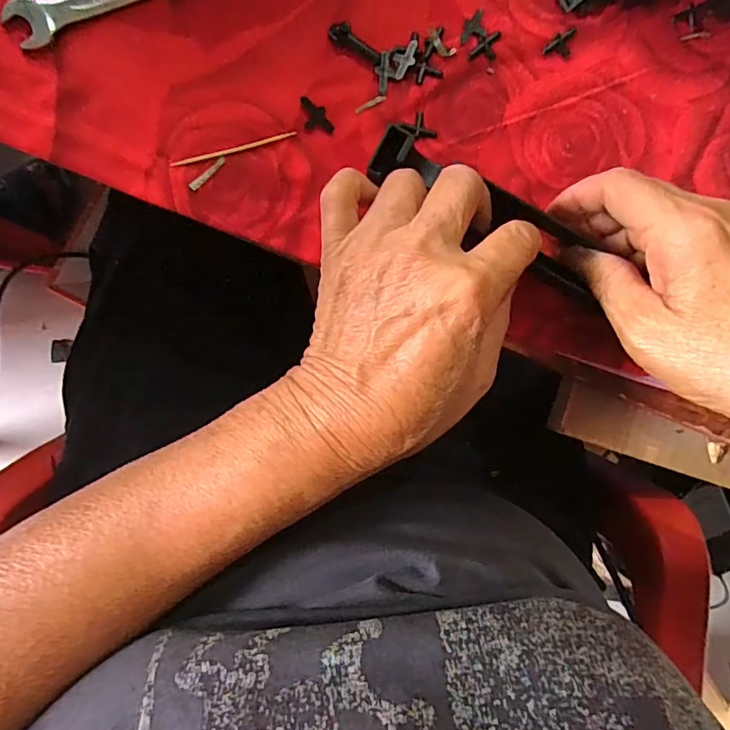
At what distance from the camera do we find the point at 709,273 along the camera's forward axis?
0.197 meters

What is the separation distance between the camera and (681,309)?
20.4 centimetres

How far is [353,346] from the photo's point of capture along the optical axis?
21.0 cm

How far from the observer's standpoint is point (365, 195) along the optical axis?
22.7cm

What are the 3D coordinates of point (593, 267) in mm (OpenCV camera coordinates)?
(110, -47, 245)

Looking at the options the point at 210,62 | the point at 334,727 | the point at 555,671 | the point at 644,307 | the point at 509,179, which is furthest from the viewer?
the point at 509,179

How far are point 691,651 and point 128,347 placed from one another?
41.9 cm

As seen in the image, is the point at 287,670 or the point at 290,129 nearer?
the point at 287,670

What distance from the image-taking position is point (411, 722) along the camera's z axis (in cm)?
15.9

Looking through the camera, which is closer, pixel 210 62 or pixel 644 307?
pixel 644 307

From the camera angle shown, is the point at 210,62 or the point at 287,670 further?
the point at 210,62

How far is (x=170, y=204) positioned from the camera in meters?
0.249

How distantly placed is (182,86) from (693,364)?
26.3 centimetres

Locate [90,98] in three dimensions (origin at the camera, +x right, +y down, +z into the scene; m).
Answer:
(-0.132, -0.128, 0.243)

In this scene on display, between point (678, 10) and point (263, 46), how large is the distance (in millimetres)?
228

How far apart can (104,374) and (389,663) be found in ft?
0.910

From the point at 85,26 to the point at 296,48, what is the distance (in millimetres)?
100

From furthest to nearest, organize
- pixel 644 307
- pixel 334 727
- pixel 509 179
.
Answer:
pixel 509 179, pixel 644 307, pixel 334 727

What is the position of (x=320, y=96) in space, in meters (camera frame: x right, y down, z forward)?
(-0.023, -0.136, 0.256)

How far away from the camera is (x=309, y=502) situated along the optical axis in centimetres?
20.3

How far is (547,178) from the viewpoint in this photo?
0.911ft

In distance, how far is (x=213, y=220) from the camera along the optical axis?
0.253m

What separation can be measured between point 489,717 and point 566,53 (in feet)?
1.022
